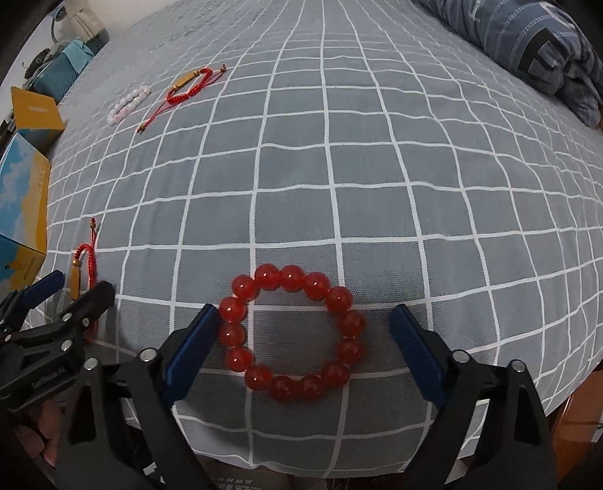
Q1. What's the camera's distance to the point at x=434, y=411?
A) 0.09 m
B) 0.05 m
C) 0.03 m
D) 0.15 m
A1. A

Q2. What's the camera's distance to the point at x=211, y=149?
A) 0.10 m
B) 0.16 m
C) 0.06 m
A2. B

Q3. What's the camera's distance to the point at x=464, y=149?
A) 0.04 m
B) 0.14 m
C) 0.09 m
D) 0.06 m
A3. B

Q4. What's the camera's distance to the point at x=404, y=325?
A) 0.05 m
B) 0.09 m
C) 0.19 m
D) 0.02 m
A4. B

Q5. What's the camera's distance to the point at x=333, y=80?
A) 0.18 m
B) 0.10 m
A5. A

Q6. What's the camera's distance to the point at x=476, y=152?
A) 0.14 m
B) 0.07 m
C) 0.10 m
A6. A

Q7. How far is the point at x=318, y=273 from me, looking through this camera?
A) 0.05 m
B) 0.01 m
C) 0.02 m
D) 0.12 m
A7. D

